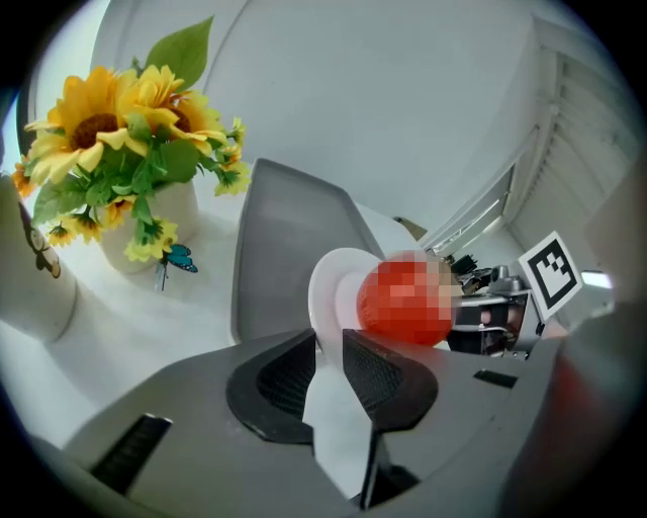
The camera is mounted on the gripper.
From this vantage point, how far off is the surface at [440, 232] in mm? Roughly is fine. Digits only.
1358
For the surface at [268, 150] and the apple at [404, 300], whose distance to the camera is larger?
surface at [268, 150]
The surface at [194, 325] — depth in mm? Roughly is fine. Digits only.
106
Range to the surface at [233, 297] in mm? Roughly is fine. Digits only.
113
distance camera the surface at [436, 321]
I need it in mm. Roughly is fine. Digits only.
111
